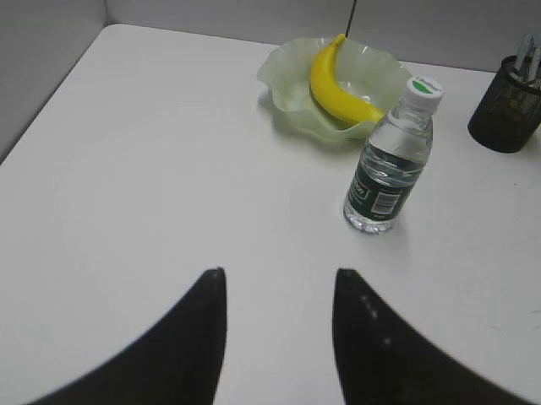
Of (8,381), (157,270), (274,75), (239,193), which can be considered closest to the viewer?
(8,381)

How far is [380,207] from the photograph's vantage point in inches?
16.25

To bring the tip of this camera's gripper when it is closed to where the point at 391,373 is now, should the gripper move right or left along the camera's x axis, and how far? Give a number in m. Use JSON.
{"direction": "right", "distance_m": 0.018}

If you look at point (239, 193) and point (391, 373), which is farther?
point (239, 193)

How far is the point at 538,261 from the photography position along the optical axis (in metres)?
0.447

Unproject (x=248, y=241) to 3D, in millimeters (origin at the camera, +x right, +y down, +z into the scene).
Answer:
(-23, 56, 423)

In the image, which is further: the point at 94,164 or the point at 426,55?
the point at 426,55

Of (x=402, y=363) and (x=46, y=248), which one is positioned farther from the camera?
(x=46, y=248)

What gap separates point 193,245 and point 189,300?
0.324 meters

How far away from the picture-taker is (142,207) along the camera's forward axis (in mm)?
439

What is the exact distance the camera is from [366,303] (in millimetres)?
96

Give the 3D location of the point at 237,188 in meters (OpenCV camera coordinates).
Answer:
(-0.037, 0.002, 0.471)

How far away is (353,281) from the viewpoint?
4.27 inches

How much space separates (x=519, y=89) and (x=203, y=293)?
0.536 metres

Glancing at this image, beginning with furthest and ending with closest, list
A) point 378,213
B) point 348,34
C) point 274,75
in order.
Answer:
point 348,34, point 274,75, point 378,213

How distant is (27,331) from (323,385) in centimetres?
24.4

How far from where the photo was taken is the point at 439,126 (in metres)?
0.591

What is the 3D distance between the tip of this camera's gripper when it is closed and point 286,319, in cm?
26.5

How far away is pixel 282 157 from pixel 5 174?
1.009 feet

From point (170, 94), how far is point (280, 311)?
0.346 metres

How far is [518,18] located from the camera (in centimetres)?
64.2

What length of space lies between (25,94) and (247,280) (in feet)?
1.168

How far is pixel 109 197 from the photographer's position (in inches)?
17.48

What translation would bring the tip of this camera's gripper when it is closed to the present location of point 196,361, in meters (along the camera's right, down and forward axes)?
(-0.017, -0.001, -0.038)

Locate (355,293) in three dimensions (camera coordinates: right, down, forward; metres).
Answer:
(0.020, 0.026, 0.101)

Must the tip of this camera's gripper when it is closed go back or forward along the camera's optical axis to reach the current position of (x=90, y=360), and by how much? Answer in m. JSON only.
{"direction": "forward", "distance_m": 0.212}

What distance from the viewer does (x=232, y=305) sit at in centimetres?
37.5
